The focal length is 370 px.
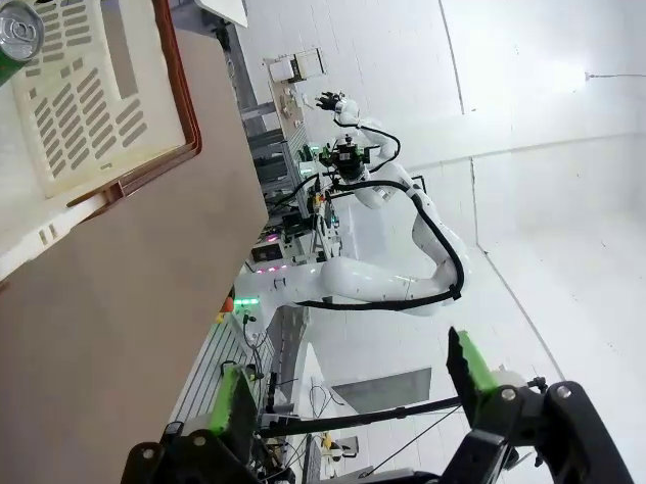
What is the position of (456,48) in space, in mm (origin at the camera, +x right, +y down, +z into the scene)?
(1284, -1906, 3107)

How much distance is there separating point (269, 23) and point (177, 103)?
138.31 inches

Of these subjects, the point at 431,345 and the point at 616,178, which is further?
the point at 616,178

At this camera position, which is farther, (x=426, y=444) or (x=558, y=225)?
(x=558, y=225)

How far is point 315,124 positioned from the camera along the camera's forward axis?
3.346 m

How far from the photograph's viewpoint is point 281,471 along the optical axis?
894 mm

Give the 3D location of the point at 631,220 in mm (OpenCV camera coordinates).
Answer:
(3899, -339, 3518)

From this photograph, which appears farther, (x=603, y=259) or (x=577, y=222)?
(x=577, y=222)

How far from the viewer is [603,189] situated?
356.8cm

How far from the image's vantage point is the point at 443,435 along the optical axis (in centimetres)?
223.1

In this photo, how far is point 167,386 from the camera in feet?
1.604

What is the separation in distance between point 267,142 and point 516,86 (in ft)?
8.597

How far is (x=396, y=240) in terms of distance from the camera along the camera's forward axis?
3777 millimetres

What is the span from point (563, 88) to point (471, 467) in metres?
4.323

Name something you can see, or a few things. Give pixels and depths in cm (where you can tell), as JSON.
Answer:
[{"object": "green drink can", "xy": [16, 36]}, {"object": "basket", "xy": [89, 99], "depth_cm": 28.9}]

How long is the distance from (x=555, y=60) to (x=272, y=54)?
2930 millimetres

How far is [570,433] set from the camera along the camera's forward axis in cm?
6.9

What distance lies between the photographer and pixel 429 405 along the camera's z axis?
856 mm
